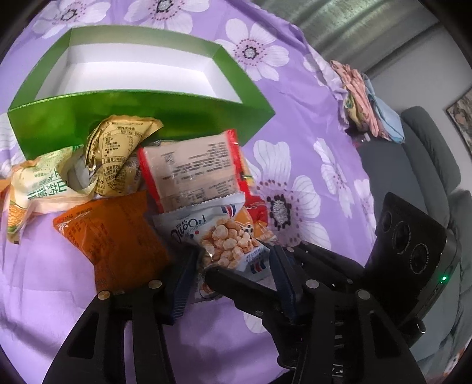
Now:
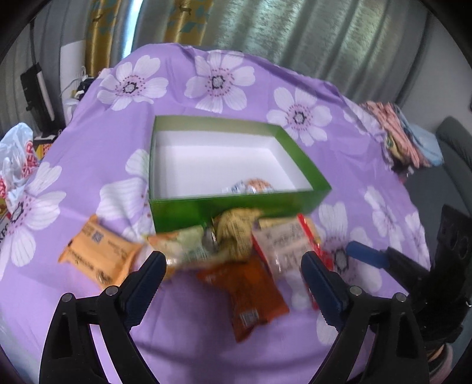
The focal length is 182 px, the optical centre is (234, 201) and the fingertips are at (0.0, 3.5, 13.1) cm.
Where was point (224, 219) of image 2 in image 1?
[98, 131]
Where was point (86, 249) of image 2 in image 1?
out of view
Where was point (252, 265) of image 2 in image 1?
[127, 206]
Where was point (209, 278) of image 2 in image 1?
[62, 226]
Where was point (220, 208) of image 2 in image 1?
[98, 115]
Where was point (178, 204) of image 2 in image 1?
[43, 111]
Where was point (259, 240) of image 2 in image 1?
[152, 164]
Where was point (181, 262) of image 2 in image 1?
[28, 197]
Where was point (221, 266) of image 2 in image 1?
[83, 206]
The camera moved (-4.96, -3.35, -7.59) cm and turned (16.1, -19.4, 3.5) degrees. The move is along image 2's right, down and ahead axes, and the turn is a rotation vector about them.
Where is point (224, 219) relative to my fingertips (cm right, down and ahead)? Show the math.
Same point in image 1: (98, 131)
Lens distortion: too large to triangulate
Estimated depth: about 20.9 cm
Right of the camera = (x - centre x) * depth / focal length = (224 - 234) * 20.9 / 182 = -1.1 cm
Down from the camera = (y - centre y) * depth / focal length = (219 - 201) * 20.9 / 182 = 2.1 cm
Offset = (right, down, depth) - fingertips = (-1.1, 2.1, 20.9) - (0.0, 3.5, 13.1) = (-1.1, -1.4, 7.8) cm
Between the fingers? no
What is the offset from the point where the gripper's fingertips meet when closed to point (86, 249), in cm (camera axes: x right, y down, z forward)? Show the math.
Same point in image 1: out of view, so can't triangulate
Estimated depth: about 14.6 cm
Right of the camera: about -16.3 cm
Down from the camera: about 5.2 cm
Offset = (right, down, depth) - fingertips = (-16.3, 5.2, 14.6) - (0.0, 3.5, 13.1) = (-16.3, 1.7, 1.5) cm
Between the fingers? no
